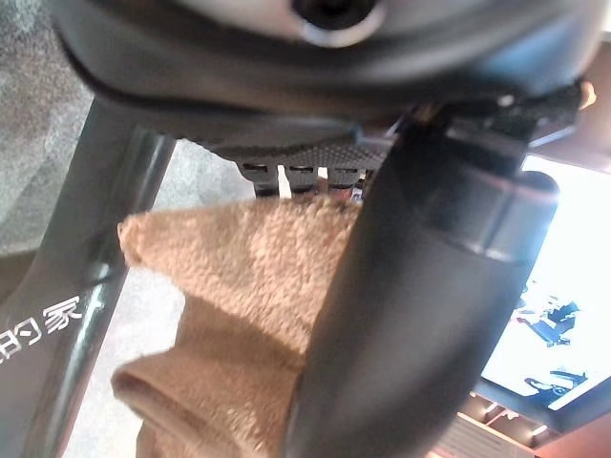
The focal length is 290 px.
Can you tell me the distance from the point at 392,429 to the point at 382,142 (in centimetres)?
7.1

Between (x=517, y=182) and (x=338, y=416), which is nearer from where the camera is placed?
(x=517, y=182)

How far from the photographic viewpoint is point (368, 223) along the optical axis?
0.228 feet

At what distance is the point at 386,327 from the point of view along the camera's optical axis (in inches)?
2.61

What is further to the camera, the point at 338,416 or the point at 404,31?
the point at 338,416

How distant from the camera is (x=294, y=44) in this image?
0.046m

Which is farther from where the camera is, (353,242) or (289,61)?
(353,242)

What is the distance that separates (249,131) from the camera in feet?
0.203

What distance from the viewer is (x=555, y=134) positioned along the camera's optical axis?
0.059m

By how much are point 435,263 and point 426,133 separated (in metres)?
0.027

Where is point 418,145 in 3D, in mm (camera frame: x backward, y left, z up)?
(-61, -21, 20)

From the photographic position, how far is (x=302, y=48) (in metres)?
0.047

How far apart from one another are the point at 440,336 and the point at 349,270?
0.025 m

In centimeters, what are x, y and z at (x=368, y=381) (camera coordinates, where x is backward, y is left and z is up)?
(-7.0, -1.2, -3.4)

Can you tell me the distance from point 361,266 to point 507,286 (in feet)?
0.102

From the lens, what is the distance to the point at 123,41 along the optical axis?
46mm

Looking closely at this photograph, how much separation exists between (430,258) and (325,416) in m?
0.052

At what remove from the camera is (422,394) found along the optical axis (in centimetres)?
6.9

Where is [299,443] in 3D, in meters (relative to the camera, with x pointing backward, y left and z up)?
(-0.083, 0.005, -0.058)

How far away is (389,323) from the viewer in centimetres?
6.6
